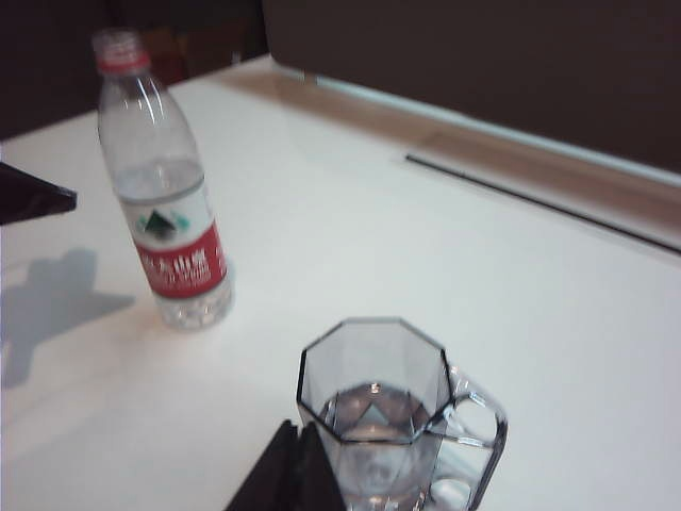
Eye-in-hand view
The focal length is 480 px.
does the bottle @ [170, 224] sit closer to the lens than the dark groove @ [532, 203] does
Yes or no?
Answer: Yes
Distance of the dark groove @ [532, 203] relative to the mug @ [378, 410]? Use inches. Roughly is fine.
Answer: 14 inches
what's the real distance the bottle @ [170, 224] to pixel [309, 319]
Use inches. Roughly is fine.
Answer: 6 inches
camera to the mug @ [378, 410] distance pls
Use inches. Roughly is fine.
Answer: 13 inches
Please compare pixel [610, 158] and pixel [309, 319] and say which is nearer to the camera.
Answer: Pixel [309, 319]
